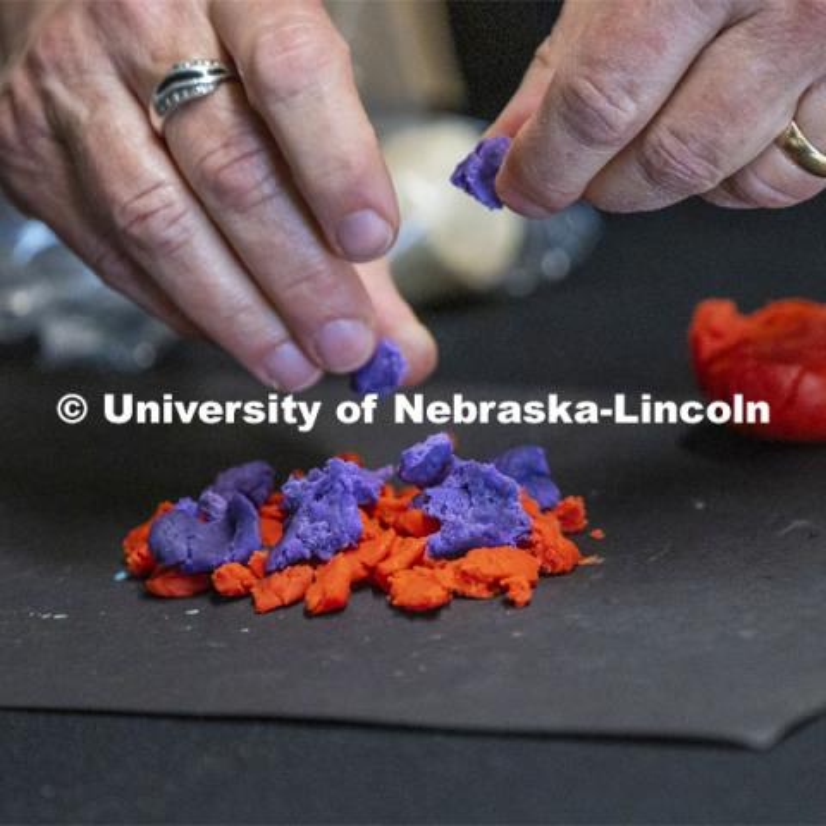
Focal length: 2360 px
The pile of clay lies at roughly 0.56 metres from the camera.
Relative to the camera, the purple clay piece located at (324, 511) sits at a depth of 0.56 metres.
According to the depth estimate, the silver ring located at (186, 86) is 0.59 metres from the camera.
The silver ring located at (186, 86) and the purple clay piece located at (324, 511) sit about 0.12 metres from each other.
